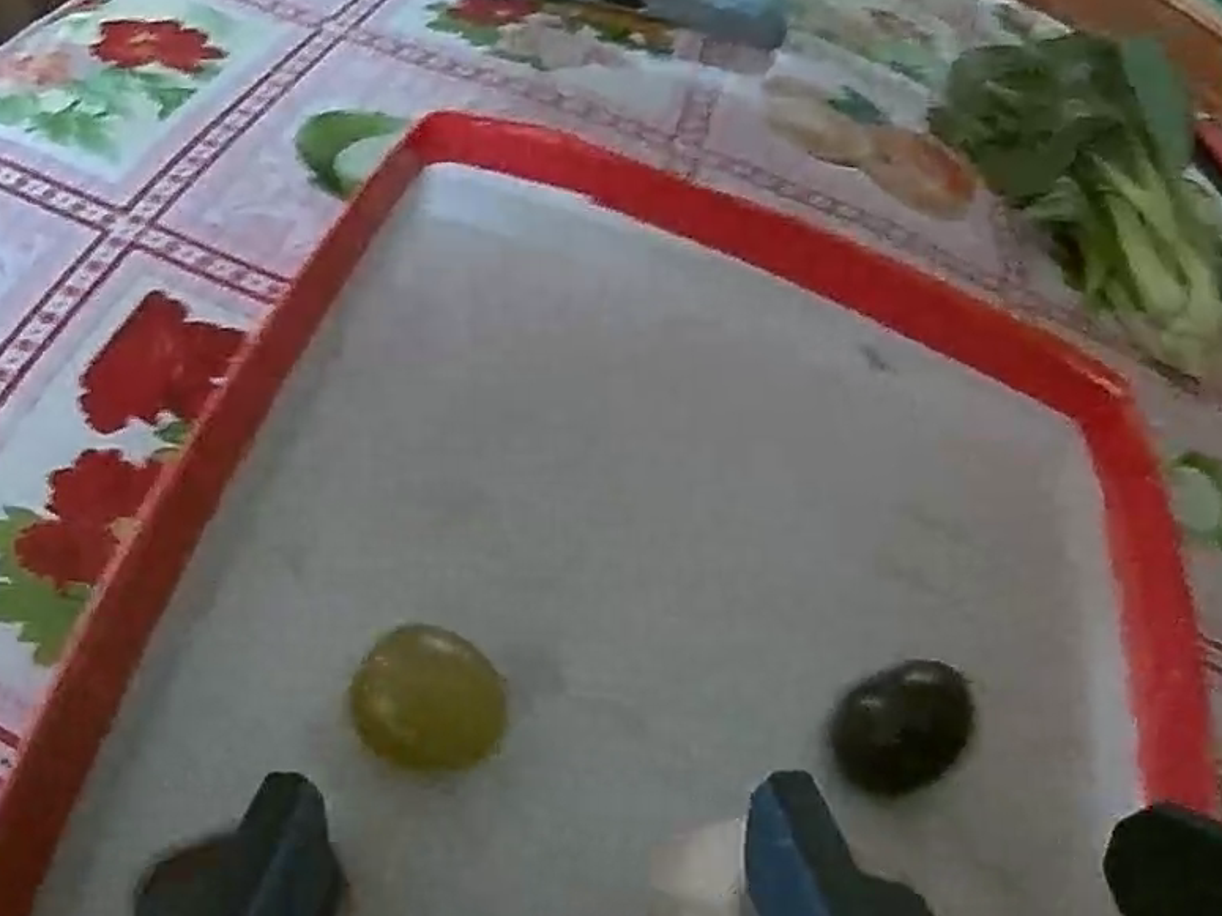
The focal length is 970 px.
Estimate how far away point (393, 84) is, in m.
0.270
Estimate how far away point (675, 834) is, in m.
0.160
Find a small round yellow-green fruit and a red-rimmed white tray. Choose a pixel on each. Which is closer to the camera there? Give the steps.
Small round yellow-green fruit: at (429, 697), depth ≈ 14.8 cm
Red-rimmed white tray: at (612, 420), depth ≈ 20.9 cm
Depths: 14.8 < 20.9
Closer to the camera: small round yellow-green fruit
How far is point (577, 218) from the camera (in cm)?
23.1
